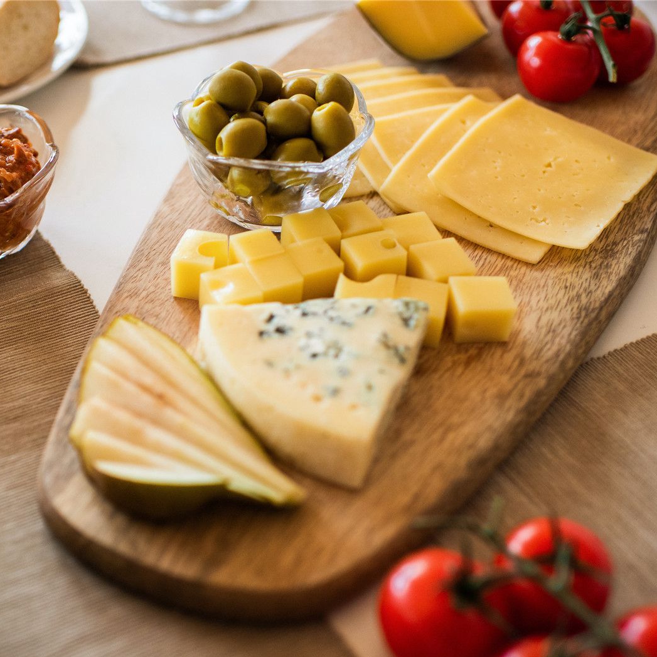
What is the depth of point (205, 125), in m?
0.752
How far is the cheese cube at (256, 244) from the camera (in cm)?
73.3
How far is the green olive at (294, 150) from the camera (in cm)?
74.4
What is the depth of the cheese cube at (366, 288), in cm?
71.2
